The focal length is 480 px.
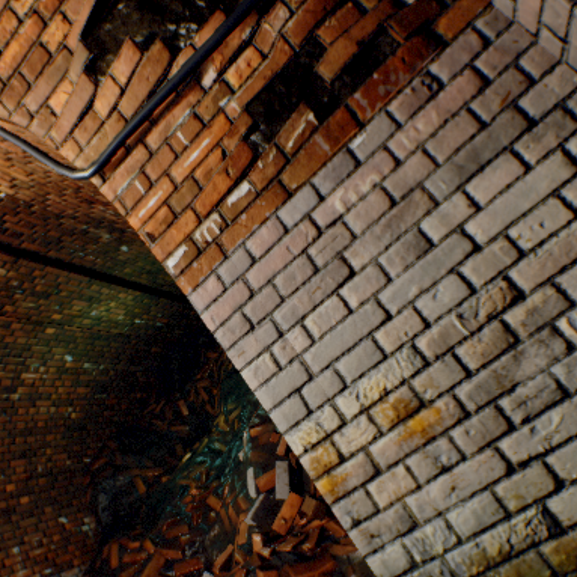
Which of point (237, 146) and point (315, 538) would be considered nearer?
point (237, 146)

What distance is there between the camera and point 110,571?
423 centimetres

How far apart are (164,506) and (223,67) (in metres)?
4.44

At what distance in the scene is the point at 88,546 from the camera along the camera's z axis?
5.71m

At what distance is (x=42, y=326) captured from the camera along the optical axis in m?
5.53

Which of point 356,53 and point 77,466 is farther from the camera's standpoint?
point 77,466

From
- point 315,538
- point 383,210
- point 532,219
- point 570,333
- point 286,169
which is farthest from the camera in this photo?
point 315,538

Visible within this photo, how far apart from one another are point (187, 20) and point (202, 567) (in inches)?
168

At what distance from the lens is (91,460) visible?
6.44m

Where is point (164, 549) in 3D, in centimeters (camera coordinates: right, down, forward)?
(-121, 255, 428)

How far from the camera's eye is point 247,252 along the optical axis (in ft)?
5.88

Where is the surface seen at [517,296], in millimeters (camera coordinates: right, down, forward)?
(632, 35, 1445)

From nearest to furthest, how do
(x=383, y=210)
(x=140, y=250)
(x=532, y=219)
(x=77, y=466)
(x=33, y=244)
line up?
(x=532, y=219), (x=383, y=210), (x=33, y=244), (x=140, y=250), (x=77, y=466)

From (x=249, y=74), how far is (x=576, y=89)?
3.39 feet

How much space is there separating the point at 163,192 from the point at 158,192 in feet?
0.07

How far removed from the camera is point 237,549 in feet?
11.8

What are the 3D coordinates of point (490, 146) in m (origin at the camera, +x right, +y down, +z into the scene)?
(0.57, -0.39, 1.55)

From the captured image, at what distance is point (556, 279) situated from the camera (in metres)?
1.42

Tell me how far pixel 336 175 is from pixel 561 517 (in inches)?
47.6

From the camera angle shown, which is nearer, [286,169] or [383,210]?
[383,210]

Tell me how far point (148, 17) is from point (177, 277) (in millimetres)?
1025

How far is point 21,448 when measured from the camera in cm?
554

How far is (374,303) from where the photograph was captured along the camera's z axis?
159 cm
